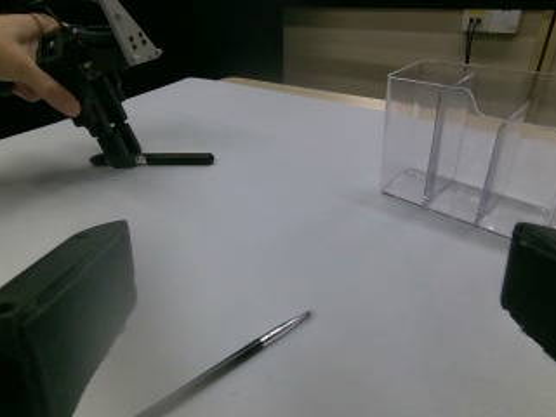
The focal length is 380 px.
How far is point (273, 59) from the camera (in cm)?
140.7
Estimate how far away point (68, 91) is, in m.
0.343
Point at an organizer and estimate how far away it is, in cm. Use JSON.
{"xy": [487, 132], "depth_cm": 24.2}
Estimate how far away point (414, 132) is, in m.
0.280
